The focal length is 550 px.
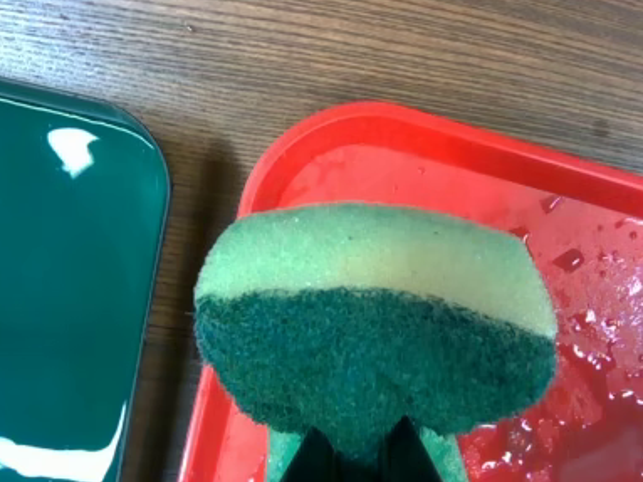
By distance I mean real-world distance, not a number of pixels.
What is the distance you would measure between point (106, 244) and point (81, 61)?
66 millimetres

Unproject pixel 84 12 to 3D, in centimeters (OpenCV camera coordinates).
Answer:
(-8.3, -8.1, 20.1)

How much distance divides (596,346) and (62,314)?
22.2cm

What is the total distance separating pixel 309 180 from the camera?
212mm

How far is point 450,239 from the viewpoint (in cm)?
8.8

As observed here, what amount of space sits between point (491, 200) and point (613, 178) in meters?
0.048

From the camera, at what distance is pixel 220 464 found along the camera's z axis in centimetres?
23.0

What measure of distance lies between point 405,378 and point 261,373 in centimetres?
2.2

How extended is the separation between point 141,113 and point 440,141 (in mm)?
111

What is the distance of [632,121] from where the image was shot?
219 millimetres

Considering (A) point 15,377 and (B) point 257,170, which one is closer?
(B) point 257,170

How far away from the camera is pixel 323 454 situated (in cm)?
7.7

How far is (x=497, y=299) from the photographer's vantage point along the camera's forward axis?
0.084 meters

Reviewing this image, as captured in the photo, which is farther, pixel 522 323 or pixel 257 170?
pixel 257 170

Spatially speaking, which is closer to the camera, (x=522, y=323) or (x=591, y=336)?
(x=522, y=323)

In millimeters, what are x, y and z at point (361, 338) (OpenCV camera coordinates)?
(6, 15, 81)

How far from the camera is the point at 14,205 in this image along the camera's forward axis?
8.10 inches

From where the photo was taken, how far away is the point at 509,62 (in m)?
0.212

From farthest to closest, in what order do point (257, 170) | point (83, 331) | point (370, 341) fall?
point (83, 331)
point (257, 170)
point (370, 341)

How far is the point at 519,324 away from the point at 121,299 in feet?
0.555

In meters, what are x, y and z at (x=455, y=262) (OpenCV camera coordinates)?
(0.021, 0.003, 0.085)

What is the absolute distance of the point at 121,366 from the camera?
21.9 centimetres

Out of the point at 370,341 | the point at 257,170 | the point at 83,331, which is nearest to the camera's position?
the point at 370,341
